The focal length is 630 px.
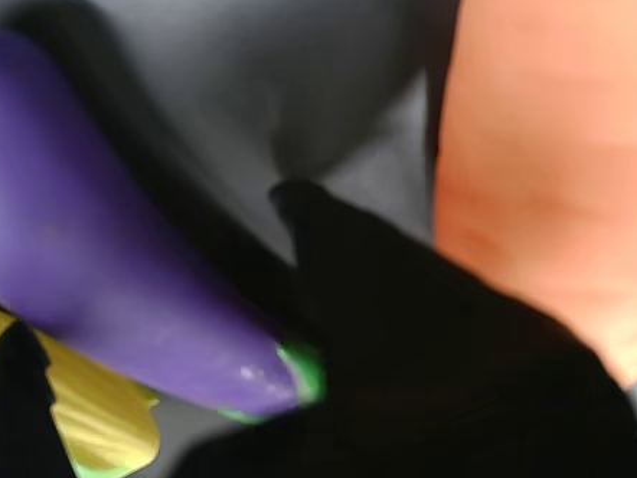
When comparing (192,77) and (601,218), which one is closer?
(601,218)

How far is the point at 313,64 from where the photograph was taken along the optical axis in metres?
0.114

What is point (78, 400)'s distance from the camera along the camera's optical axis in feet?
0.521

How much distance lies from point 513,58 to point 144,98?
0.075 meters

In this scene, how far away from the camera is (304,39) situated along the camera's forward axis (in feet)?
0.364

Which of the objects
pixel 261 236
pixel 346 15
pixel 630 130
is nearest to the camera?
pixel 630 130

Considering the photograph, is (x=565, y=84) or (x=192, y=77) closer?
(x=565, y=84)

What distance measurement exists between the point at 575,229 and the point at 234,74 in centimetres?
6.9

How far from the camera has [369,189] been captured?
0.131 metres

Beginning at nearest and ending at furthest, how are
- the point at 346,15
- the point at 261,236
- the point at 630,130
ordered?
the point at 630,130 < the point at 346,15 < the point at 261,236

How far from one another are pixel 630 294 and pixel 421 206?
0.178 feet

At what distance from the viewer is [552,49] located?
79 mm

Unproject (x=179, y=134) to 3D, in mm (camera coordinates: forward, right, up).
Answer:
(127, -29, 22)

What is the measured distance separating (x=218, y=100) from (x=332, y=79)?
2.3cm

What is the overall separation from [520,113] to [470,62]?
1.2 centimetres

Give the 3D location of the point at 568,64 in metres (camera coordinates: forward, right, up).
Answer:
(0.079, 0.035, 0.025)

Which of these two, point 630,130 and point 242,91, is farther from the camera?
point 242,91

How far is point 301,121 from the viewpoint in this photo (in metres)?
0.122

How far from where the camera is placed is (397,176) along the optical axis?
0.128 m

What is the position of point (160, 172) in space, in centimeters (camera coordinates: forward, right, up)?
(13.4, -3.5, 1.5)

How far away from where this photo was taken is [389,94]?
0.381ft

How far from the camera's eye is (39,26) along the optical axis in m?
0.112

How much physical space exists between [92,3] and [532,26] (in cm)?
8.2
